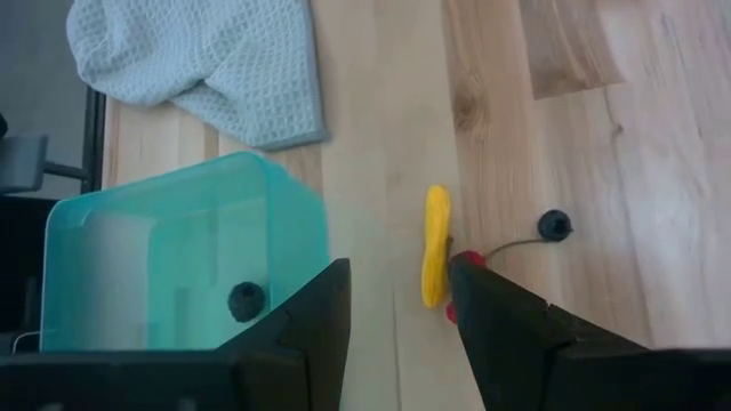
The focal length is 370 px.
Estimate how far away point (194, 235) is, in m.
0.283
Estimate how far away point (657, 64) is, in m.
0.177
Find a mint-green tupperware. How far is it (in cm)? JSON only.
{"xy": [158, 240], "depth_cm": 29.8}
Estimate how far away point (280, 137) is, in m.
0.250
